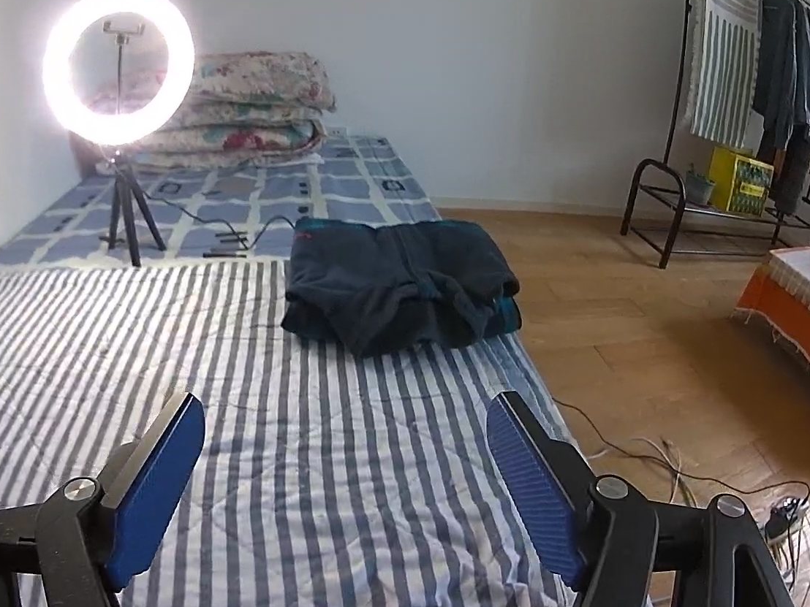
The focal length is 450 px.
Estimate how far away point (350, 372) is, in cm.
49.3
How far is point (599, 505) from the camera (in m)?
0.067
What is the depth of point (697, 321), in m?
1.161
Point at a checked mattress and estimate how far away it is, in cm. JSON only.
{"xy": [281, 185], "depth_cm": 115.4}
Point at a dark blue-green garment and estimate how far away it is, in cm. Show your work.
Location: (400, 285)
Opposite edges: (286, 286), (517, 291)
Span in pixels = √((517 - 286)² + (291 - 286)²) = 231 px
Actual span ≈ 28.5 cm
Distance = focal length × actual span / span in pixels = 450 × 28.5 / 231 = 55.5 cm
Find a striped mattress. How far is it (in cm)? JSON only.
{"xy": [63, 363], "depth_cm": 47.9}
